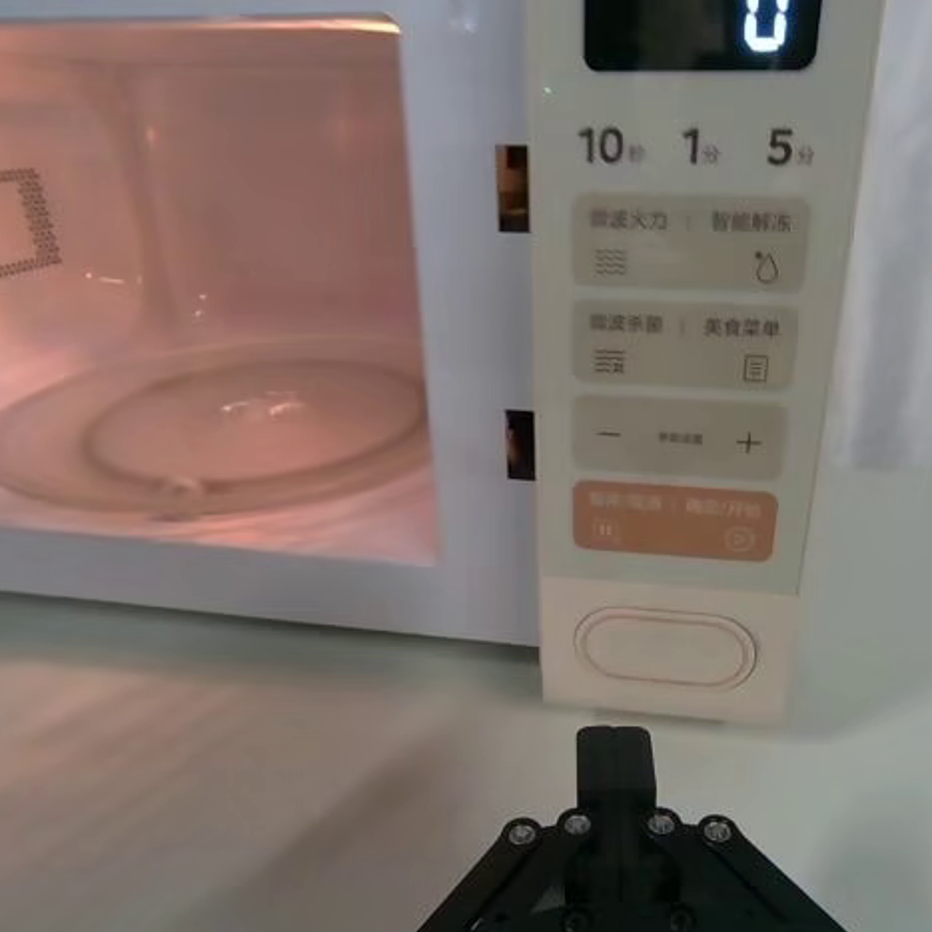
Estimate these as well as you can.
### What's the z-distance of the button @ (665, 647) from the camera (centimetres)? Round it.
It's 25 centimetres away.

